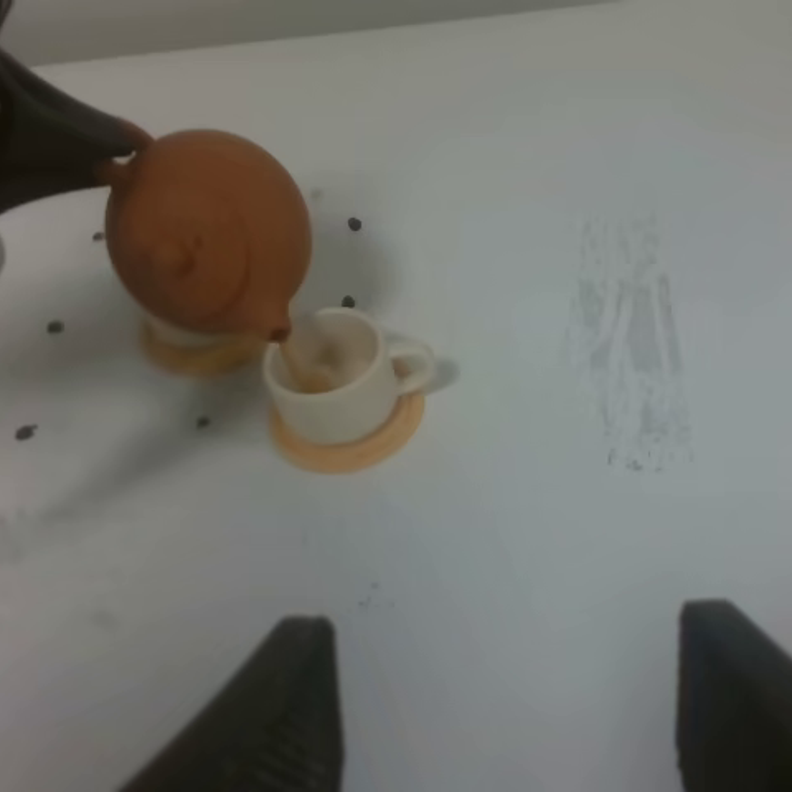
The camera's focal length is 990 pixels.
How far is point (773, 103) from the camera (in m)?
0.58
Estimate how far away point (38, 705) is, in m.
0.39
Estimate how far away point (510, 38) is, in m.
0.67
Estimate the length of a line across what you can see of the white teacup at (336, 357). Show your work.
True size ≈ 6.0 cm
Opposite edges: (310, 320), (383, 422)
Size in the image = √((383 - 310)² + (422 - 320)²) = 125 px
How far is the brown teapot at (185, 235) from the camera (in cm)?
36.7
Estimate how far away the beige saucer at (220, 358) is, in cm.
53.5
